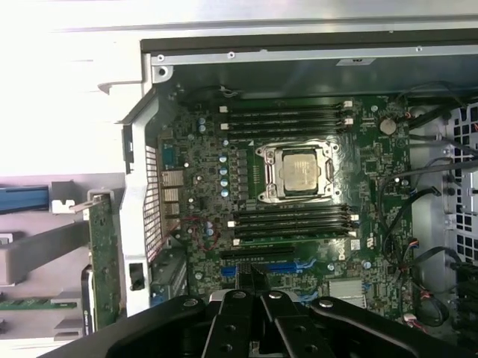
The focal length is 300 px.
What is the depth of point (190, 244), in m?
0.360
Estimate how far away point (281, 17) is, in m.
0.203
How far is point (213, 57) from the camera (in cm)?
20.8
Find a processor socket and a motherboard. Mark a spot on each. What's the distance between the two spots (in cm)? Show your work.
Processor socket: at (299, 167), depth ≈ 35.5 cm
Motherboard: at (269, 182), depth ≈ 35.7 cm
Difference across the image ≈ 4.0 cm
Depth difference = 35.7 − 35.5 = 0.2 cm
Distance = √(difference across the image² + depth difference²) = √(4.0² + 0.2²) = 4.0 cm
